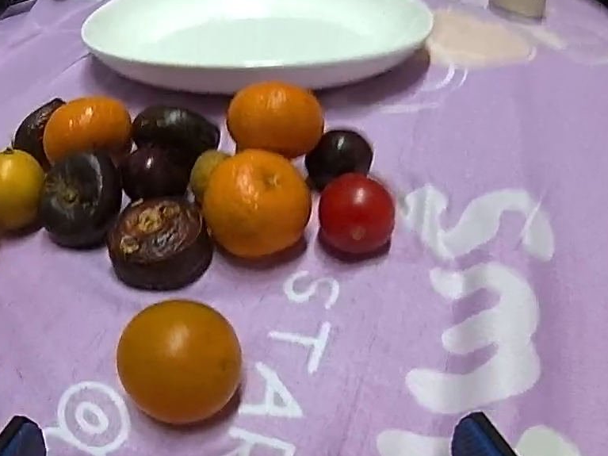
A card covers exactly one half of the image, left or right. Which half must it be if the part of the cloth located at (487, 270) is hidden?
right

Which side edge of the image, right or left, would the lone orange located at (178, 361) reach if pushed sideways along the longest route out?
right

